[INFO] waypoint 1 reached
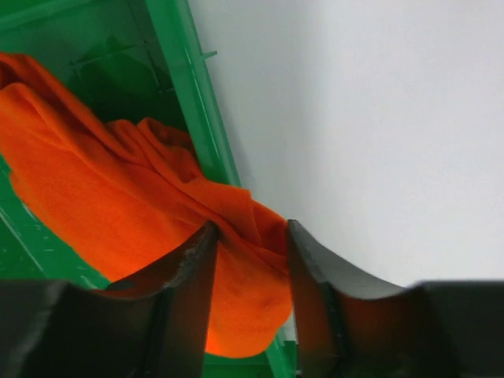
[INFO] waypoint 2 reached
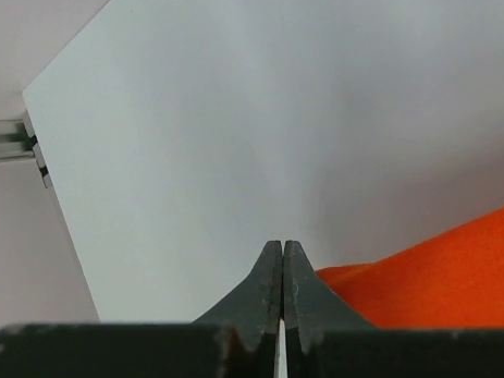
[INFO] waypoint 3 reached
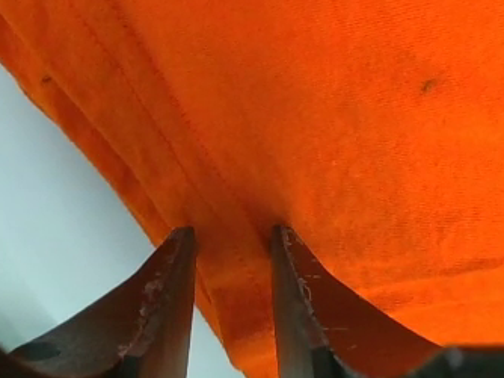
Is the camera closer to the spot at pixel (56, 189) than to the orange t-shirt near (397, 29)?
No.
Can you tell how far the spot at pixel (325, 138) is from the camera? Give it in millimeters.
Estimated at 140 mm.
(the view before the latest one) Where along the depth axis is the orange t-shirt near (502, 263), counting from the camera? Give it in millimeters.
Approximately 146 mm.
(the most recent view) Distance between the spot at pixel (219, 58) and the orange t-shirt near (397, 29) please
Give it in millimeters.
Around 41 mm.
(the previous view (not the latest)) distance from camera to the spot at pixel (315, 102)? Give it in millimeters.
That's 187 mm.
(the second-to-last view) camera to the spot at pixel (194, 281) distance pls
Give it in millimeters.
Close to 262 mm.
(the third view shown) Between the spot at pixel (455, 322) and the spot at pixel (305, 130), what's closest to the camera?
That's the spot at pixel (305, 130).
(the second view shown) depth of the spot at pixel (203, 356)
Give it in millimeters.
The spot at pixel (203, 356) sits about 32 mm away.
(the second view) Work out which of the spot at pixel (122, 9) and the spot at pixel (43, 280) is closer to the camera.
The closer one is the spot at pixel (122, 9).
